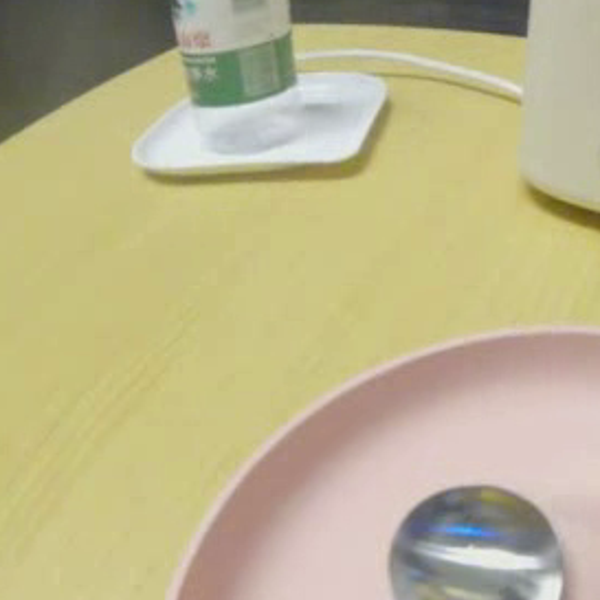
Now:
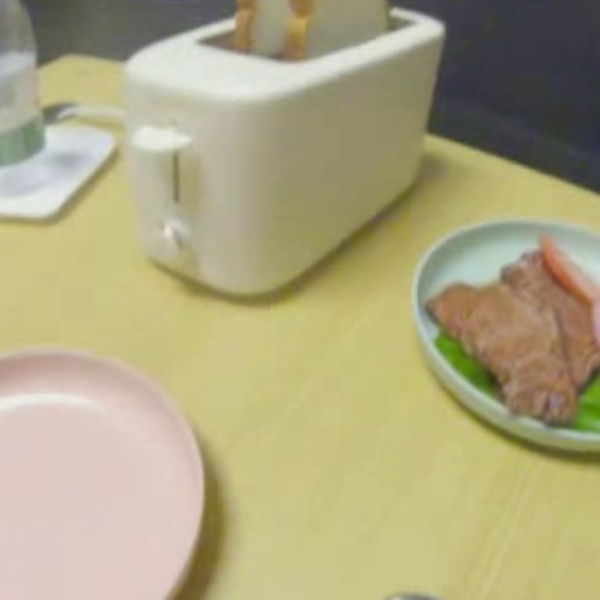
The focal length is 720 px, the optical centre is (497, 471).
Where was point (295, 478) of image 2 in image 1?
out of view
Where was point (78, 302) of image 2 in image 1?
[473, 265]
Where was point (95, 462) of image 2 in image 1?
out of view
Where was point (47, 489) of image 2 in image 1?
out of view
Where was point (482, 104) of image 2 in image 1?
out of view
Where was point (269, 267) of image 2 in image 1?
out of view
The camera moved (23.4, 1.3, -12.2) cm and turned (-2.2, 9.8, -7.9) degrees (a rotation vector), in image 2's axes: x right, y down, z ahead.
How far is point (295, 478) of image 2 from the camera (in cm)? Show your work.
In image 1: out of view, so can't triangulate
Depth ≈ 37.4 cm
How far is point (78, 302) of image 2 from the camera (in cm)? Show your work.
In image 1: (473, 265)
Lens distortion: too large to triangulate
Depth ≈ 40.9 cm
